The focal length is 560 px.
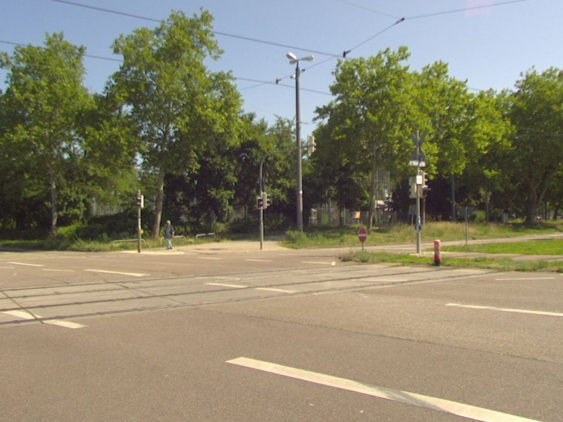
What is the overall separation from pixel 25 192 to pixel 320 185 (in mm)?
24219

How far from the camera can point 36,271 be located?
1692cm

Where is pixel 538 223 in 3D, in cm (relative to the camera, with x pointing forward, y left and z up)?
(6581, -2998, -142)

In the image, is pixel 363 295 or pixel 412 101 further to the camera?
pixel 412 101

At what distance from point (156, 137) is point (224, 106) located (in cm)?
491

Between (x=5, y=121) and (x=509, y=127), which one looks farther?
(x=509, y=127)

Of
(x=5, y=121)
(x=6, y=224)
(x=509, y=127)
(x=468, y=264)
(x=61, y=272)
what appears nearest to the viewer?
(x=61, y=272)

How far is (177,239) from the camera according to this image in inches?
1460

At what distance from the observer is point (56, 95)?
3690 centimetres

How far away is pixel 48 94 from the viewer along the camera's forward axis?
123 ft

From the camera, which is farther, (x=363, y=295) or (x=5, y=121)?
(x=5, y=121)

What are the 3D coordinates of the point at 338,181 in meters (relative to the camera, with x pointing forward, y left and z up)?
(50.13, -5.09, 2.56)

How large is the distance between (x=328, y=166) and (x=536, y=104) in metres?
24.1

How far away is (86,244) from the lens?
1393 inches

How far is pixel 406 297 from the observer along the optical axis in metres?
10.4

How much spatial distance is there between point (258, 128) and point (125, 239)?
15.7 meters

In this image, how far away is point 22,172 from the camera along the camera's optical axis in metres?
47.7

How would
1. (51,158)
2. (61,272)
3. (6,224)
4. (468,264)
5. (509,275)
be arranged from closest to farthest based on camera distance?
(509,275) < (61,272) < (468,264) < (51,158) < (6,224)

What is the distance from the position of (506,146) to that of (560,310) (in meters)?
48.4

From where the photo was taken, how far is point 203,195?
49.1 m

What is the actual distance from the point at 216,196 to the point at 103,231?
9.04m

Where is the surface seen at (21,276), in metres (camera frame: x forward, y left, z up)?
(15.42, 7.29, -1.77)

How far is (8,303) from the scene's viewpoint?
10.3m
